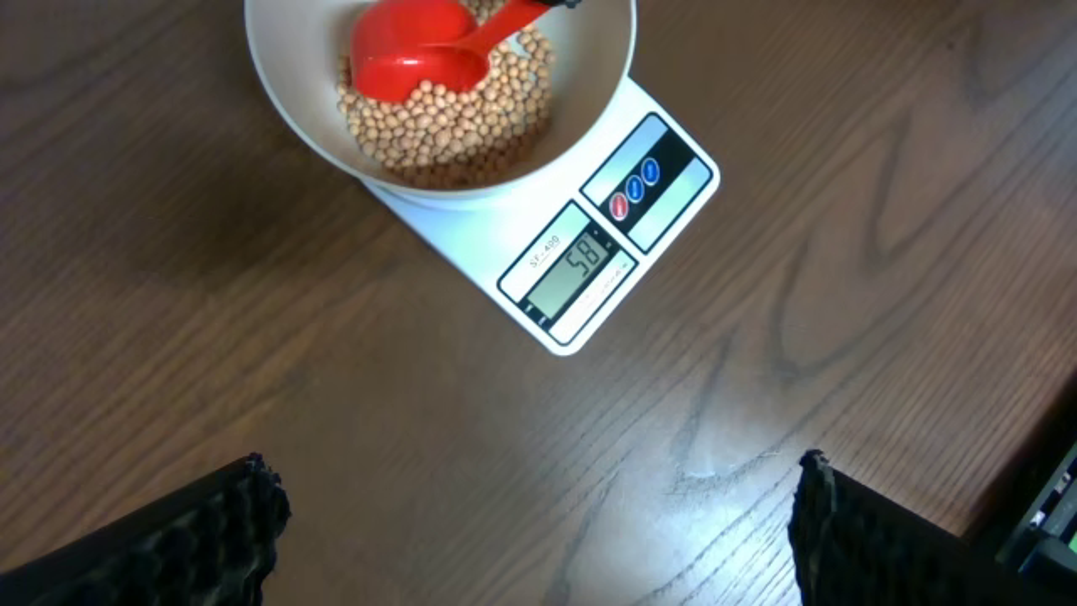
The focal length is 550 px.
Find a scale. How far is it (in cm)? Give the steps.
Position in the image: (556, 249)
Edges: (466, 275), (636, 85)
Apparent size = sqrt((636 - 466)**2 + (275 - 85)**2) = 255 px
Real size ~ 15.0 cm
Distance from the camera = focal length * real size / apparent size = 550 * 15.0 / 255 = 32.4 cm
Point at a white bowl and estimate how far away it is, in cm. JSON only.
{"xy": [297, 27], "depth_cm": 25.1}
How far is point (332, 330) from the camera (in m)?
0.319
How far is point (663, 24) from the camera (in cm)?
35.2
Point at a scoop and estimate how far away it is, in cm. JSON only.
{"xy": [421, 41], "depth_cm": 23.5}
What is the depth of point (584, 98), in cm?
26.6
